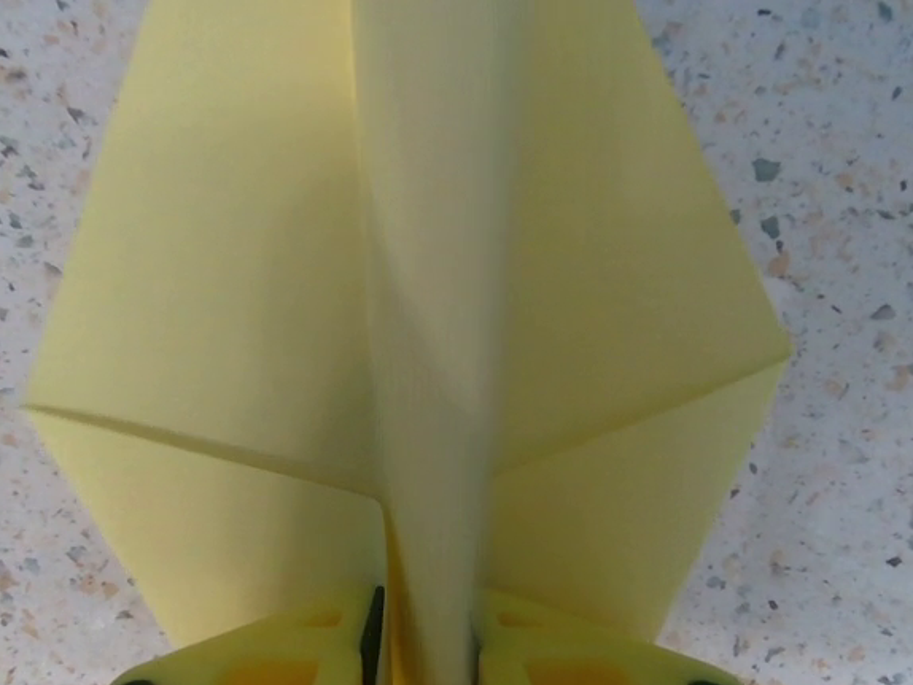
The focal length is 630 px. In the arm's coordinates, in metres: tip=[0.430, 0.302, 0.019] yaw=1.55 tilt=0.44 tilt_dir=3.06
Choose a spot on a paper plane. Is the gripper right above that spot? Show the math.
Paper plane: at (407, 318)
Going straight down, the gripper lands at: (418, 618)
Error right in the picture: about -0.002 m
Error up in the picture: about 0.045 m
Picture right, in the arm's axes = (cos(yaw), sin(yaw)) = (cos(1.55), sin(1.55)) = (0.021, 1.000)
Picture up, in the arm's axes = (-sin(yaw), cos(yaw)) = (-1.000, 0.021)
Move = error right * picture right + error up * picture up = -0.002 * (0.021, 1.000) + 0.045 * (-1.000, 0.021) = (-0.045, -0.001) m
Goal = tip + move = (0.430, 0.302) + (-0.045, -0.001) = (0.385, 0.301) m
Length of the move = sqrt((-0.045)^2 + (-0.001)^2) = 0.045 m
Lined up (within 0.02 m)? 0.045 >= 0.02, so no
